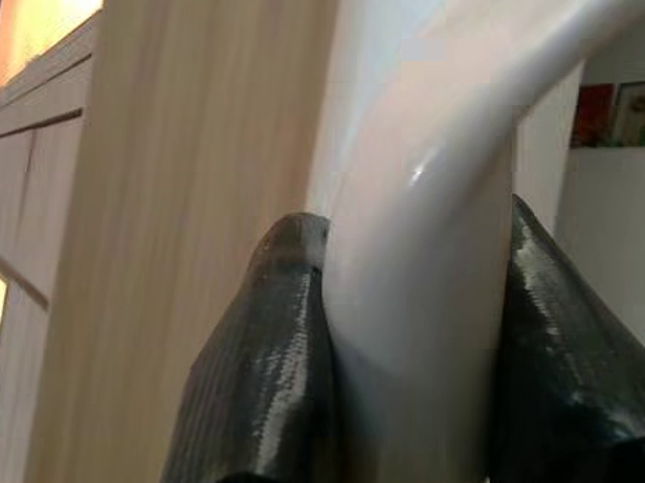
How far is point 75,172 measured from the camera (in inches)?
30.57

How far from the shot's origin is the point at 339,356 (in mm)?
64

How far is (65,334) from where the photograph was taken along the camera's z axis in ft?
2.636

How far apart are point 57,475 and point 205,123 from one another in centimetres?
57.4

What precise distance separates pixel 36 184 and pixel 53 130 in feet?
0.362

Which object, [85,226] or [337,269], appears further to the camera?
[85,226]

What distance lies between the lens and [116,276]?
82.8 cm

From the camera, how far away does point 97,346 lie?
2.777ft

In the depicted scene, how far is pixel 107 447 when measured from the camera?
872 millimetres

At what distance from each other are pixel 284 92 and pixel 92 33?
0.992 feet

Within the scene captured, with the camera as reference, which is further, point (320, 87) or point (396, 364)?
point (320, 87)

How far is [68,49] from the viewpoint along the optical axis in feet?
2.944

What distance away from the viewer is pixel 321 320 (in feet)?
0.208

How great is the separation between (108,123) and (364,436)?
2.680 ft

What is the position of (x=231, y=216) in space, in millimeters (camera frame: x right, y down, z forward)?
(-146, -41, 897)

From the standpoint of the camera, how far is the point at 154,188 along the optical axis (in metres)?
0.847

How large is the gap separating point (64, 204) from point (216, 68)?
30.8 cm

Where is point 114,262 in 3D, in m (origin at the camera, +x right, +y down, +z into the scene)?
(-0.315, 0.031, 0.836)

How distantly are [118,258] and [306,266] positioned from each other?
827mm

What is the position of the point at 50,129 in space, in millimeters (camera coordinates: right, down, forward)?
(-463, -192, 934)

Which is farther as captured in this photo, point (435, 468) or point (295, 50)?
point (295, 50)
